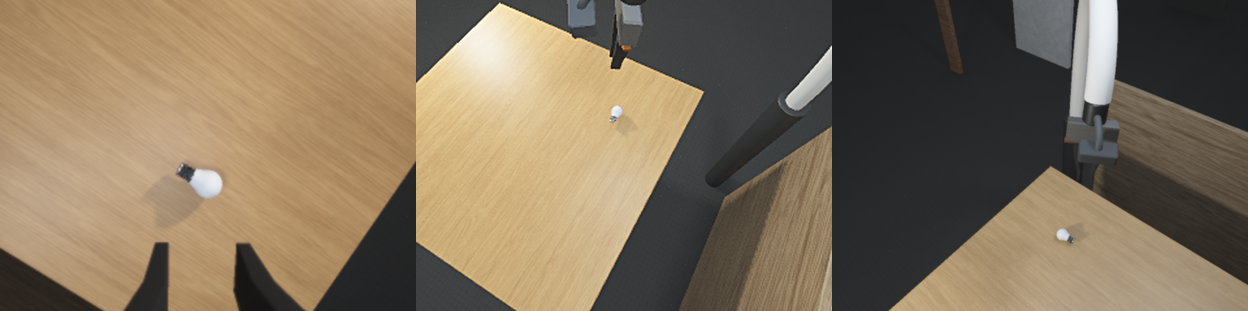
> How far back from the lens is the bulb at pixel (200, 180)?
That's 33.9 centimetres.
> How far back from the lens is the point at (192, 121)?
That's 36.1 centimetres.
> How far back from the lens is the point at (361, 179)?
That's 39.6 centimetres.
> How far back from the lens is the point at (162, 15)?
That's 35.1 centimetres.
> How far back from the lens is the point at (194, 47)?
That's 35.8 centimetres.
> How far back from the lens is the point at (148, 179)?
That's 35.6 centimetres.
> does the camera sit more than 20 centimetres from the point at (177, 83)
Yes.
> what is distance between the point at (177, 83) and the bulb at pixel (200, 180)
It comes to 10.9 centimetres.
